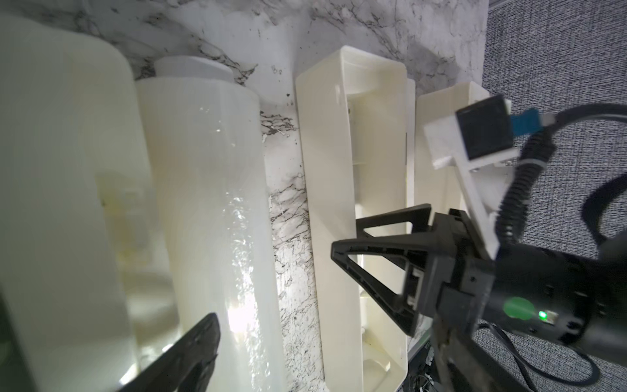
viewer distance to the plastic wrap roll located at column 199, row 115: 11 cm
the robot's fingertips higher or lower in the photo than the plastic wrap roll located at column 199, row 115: Lower
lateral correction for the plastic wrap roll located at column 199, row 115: Left
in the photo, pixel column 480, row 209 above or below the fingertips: Above
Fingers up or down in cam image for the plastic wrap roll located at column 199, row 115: Up
